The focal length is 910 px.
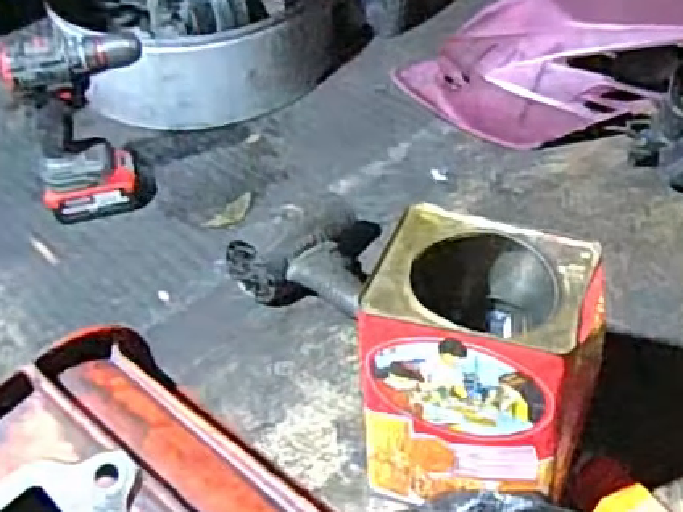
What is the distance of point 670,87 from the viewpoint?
1086 mm

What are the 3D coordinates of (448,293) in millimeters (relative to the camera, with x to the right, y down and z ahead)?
(103, 36, 866)

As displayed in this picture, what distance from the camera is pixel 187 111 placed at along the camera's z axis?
4.383 feet

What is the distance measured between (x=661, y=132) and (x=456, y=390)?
22.28 inches

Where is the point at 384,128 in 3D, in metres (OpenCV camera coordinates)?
(0.063, -0.185, 1.316)

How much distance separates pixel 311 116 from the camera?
4.439 feet

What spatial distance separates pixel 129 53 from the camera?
110.5 centimetres

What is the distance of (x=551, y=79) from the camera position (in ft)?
3.959

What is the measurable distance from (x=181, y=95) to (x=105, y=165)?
188 mm

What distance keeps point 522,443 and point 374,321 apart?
0.508 ft

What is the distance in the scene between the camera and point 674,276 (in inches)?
39.53

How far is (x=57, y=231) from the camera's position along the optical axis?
3.974 feet

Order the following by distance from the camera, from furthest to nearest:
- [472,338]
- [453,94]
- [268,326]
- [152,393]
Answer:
[453,94]
[268,326]
[472,338]
[152,393]

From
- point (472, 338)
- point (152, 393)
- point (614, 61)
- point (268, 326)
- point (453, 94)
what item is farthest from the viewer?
point (453, 94)

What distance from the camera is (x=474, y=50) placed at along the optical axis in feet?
4.160

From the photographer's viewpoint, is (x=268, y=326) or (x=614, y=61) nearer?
(x=268, y=326)

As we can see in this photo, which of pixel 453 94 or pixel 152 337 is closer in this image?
pixel 152 337

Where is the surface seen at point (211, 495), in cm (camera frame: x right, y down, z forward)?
(-5.1, 9.6, 38.0)

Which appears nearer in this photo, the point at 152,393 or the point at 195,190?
the point at 152,393

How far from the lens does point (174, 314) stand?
1.080 meters

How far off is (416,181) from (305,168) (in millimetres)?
159

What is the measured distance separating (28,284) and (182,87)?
14.15 inches

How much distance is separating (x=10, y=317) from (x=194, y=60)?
439 millimetres
